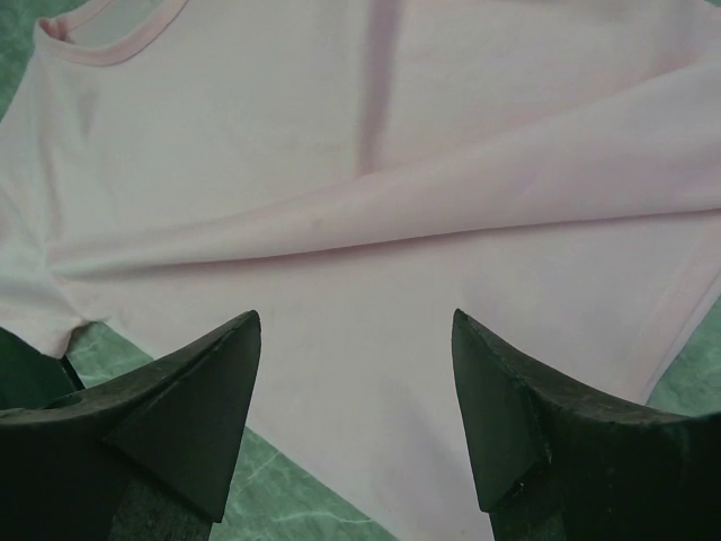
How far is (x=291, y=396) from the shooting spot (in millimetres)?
314

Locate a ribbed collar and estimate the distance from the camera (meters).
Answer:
[114, 46], 0.356 meters

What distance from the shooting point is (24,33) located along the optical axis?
1.248ft

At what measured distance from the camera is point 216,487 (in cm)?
10.7

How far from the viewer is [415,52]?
0.29 metres

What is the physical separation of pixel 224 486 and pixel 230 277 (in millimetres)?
228

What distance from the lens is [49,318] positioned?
0.37 m

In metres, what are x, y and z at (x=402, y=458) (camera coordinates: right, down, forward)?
(0.022, 0.126, 0.293)

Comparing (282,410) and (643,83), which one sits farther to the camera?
(282,410)

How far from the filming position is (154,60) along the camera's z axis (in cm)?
34.6

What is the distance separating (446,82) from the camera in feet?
0.95

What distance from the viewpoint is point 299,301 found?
31.3 centimetres

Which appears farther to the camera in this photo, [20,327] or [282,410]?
[20,327]

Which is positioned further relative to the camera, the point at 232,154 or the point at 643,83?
the point at 232,154

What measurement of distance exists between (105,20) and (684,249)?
1.491ft

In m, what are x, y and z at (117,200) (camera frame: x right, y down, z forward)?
(-0.202, -0.055, 0.353)

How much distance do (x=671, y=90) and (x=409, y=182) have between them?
162 millimetres

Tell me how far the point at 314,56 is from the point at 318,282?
0.16 meters
